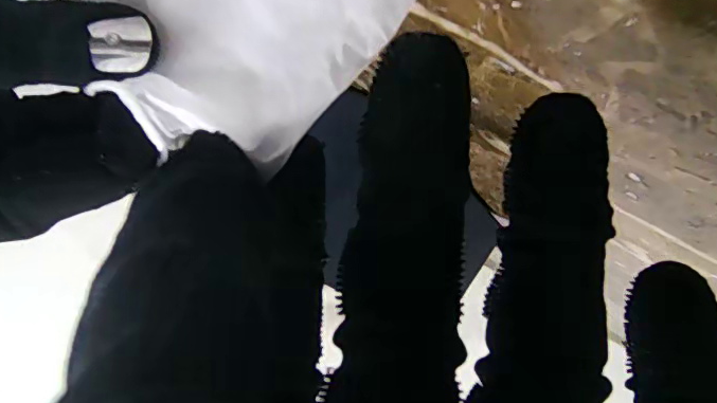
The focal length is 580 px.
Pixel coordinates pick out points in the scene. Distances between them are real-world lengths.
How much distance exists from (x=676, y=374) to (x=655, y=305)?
15 millimetres

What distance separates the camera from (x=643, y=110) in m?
0.121

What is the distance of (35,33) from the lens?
5.45 inches

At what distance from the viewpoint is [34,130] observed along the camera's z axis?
0.171 metres

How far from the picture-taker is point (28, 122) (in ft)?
0.564

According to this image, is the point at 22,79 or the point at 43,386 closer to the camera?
the point at 22,79

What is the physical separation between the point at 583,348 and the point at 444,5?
0.260ft

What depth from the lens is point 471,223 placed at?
303 millimetres

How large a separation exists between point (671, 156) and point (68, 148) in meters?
0.161

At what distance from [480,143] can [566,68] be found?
0.086 metres

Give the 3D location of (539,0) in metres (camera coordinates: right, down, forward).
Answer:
(0.034, -0.037, 0.108)

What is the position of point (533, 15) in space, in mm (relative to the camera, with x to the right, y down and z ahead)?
(34, -36, 114)

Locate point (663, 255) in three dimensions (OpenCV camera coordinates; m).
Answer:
(0.106, 0.019, 0.201)

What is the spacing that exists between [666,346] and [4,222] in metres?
0.177

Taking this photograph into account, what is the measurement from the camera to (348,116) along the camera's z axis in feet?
0.816

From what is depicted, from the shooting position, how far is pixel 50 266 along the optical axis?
0.837m

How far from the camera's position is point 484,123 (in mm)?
188

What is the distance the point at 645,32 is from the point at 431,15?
0.180 feet

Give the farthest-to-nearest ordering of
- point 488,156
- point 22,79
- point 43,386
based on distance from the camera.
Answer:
point 43,386 → point 488,156 → point 22,79

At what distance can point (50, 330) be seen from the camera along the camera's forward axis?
0.788m

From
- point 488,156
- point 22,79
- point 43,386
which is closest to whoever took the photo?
point 22,79
